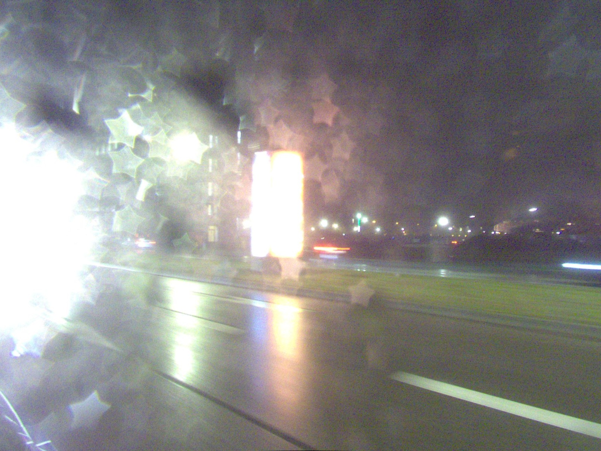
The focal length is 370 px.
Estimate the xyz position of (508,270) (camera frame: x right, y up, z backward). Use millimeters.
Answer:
(10312, -2153, -18383)

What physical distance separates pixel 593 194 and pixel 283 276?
16334mm

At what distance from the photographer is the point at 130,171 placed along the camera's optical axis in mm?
67586

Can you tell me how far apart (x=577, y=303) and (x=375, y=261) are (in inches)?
679

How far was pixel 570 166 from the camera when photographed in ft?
63.9

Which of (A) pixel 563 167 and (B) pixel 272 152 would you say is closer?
(B) pixel 272 152

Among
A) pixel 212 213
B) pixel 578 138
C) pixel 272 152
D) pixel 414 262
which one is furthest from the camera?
pixel 212 213

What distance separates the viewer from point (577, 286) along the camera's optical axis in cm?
885

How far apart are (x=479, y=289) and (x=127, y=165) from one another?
7154 cm

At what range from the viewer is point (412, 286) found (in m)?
9.02

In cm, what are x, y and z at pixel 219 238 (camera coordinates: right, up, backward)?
(-1488, -229, -6913)

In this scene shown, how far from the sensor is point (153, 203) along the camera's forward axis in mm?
61538

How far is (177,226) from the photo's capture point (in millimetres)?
63088

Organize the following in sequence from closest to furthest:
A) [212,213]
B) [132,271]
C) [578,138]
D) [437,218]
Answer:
[132,271] < [578,138] < [437,218] < [212,213]

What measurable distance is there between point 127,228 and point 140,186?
8.41 m

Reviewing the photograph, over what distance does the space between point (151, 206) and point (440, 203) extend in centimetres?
5146

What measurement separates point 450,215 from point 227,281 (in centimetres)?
1573

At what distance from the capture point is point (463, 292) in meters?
8.24

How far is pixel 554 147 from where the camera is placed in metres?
19.3

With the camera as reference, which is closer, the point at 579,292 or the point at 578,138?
the point at 579,292

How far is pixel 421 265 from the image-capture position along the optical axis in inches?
848

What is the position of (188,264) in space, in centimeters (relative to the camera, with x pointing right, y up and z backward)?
(-487, -164, -1635)

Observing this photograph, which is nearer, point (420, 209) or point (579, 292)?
point (579, 292)
